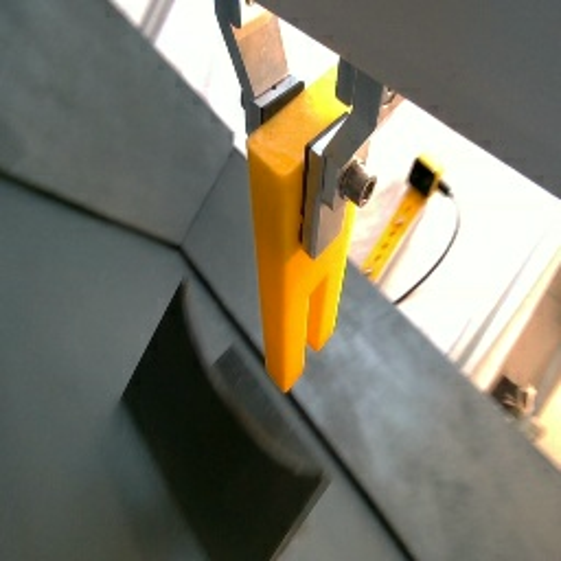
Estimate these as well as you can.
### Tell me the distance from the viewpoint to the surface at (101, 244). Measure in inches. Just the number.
14.2

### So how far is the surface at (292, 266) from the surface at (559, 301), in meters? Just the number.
5.365

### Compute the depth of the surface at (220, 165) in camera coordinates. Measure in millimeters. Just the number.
606

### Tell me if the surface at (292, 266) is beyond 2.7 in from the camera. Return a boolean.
True

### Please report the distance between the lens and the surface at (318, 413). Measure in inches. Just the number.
15.9

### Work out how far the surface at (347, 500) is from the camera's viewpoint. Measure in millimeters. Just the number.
342

